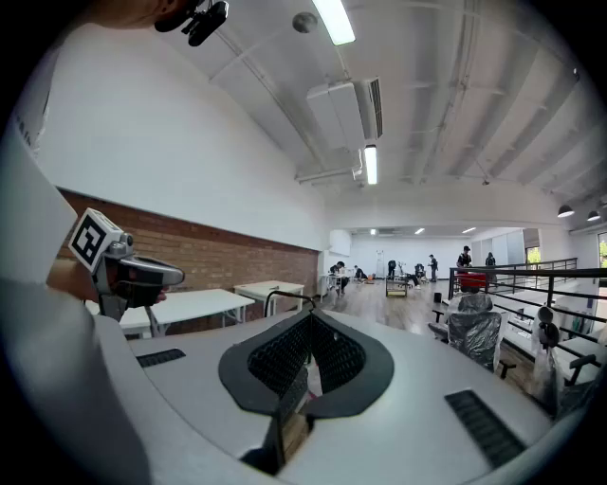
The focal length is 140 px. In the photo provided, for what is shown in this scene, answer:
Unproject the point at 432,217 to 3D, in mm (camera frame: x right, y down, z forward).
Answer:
(3177, -639, 3055)

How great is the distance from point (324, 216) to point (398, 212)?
6.943ft

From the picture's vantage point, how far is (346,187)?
13.003 feet

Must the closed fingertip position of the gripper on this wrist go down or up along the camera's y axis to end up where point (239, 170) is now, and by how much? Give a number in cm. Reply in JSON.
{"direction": "up", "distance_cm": 92.4}

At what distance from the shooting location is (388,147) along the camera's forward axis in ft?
7.68

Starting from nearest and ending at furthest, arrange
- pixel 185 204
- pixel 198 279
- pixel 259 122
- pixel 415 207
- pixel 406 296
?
pixel 185 204, pixel 198 279, pixel 259 122, pixel 415 207, pixel 406 296

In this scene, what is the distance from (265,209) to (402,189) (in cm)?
366.6

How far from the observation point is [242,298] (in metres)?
1.21

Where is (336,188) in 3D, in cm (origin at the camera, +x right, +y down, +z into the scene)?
(74.6, -151.7, 393.2)

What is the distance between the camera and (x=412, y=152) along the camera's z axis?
2335mm

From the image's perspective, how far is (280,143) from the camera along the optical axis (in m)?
2.15

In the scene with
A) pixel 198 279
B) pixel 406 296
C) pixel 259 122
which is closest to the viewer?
pixel 198 279

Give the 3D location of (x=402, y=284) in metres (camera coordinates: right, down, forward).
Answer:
(3.182, 1.480, 4.340)

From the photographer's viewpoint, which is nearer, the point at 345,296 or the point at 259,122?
the point at 259,122

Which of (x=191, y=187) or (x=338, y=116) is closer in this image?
(x=191, y=187)

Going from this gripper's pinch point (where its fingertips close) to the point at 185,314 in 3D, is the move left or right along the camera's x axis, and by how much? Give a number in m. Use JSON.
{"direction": "left", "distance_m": 0.794}

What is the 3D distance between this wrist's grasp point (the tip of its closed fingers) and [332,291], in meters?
5.10

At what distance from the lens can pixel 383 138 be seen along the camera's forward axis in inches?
84.92

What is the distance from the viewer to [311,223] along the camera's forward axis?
344.8 centimetres

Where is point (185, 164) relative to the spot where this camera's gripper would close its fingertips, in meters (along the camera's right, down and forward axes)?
(-1.112, -0.750, 0.844)

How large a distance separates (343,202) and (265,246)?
9.485 feet

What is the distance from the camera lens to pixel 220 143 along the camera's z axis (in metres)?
1.24

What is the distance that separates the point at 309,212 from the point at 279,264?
149.3cm

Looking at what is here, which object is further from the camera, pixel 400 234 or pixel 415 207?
pixel 400 234

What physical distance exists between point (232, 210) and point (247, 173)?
1.776 feet

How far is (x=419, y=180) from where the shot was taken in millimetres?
3080

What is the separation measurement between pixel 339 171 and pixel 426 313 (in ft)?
11.46
